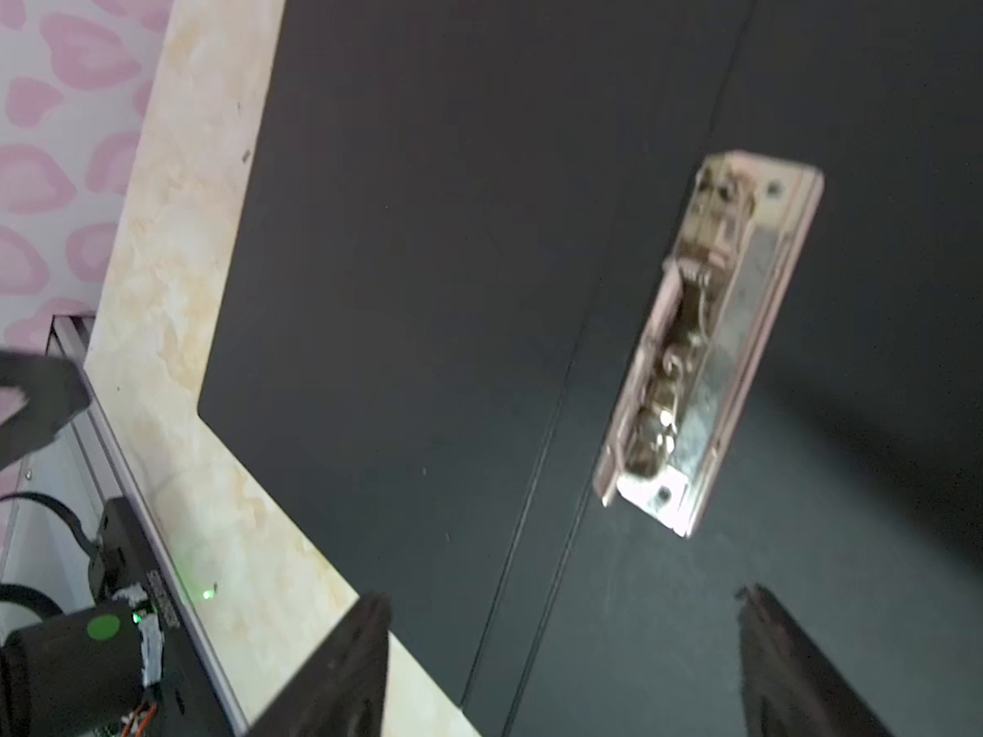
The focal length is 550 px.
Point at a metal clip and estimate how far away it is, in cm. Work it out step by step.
Location: (753, 198)
Edges: (640, 507), (768, 158)
Apparent size = √((768 − 640)² + (507 − 158)²) = 372 px
Actual size ≈ 10.1 cm
Distance from the camera = focal length × actual size ÷ apparent size = 550 × 10.1 ÷ 372 = 14.9 cm
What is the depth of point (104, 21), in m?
0.443
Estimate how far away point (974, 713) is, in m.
0.121
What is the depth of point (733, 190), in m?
0.155
